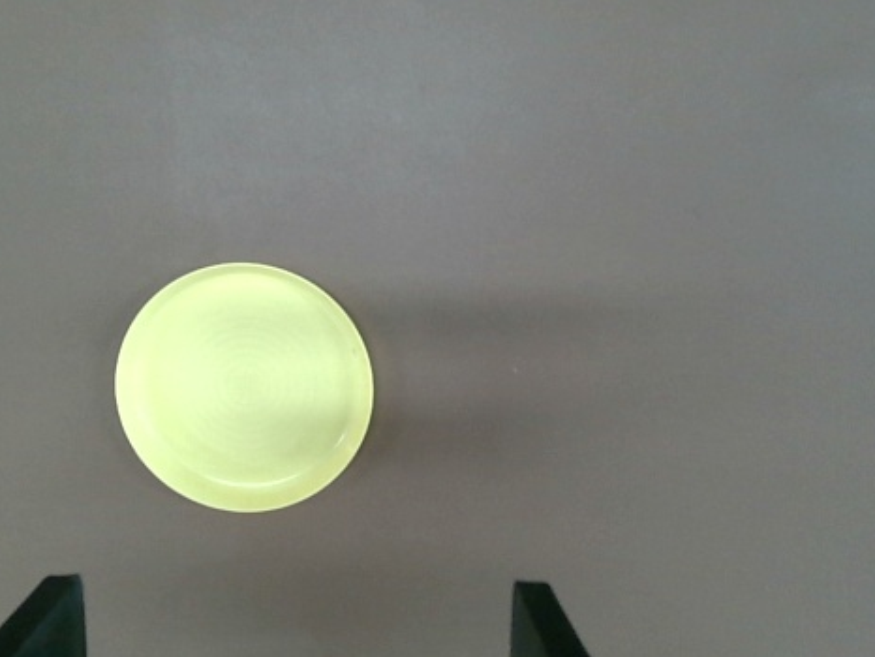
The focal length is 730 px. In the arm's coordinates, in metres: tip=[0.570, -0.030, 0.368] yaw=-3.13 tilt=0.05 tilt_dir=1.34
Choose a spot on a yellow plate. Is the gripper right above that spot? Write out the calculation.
Yellow plate: pixel (245, 374)
Going straight down, the gripper lands at: (337, 332)
Gap right in the picture ≈ -0.069 m
Gap up in the picture ≈ -0.031 m
Picture right, in the arm's axes = (cos(yaw), sin(yaw)) = (cos(-3.13), sin(-3.13)) = (-1.000, -0.012)
Picture up, in the arm's axes = (-sin(yaw), cos(yaw)) = (0.012, -1.000)
Move = gap right × picture right + gap up × picture up = -0.069 × (-1.000, -0.012) + (-0.031) × (0.012, -1.000) = (0.069, 0.032) m
Goal = tip + move = (0.570, -0.030) + (0.069, 0.032) = (0.639, 0.002) m
Length of the move = √(0.069² + 0.032²) = 0.076 m
Lined up (within 0.02 m)? 0.076 ≥ 0.02, so no
